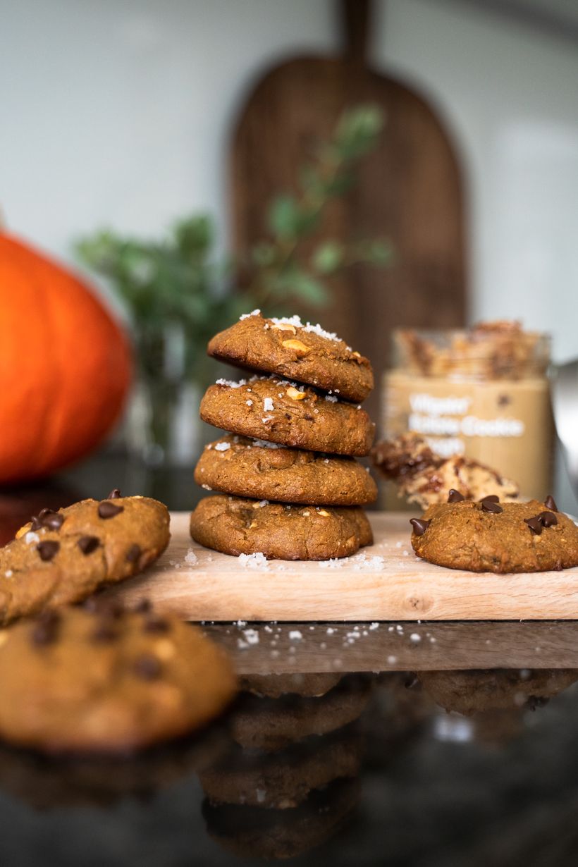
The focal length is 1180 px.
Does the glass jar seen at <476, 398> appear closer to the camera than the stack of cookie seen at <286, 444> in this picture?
no
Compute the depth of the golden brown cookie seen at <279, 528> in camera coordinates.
The golden brown cookie seen at <279, 528> sits about 46 cm away.
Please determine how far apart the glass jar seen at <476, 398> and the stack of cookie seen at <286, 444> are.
My estimate is 17 cm.
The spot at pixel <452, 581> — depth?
Around 44 cm.
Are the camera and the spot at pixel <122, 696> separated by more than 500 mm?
no
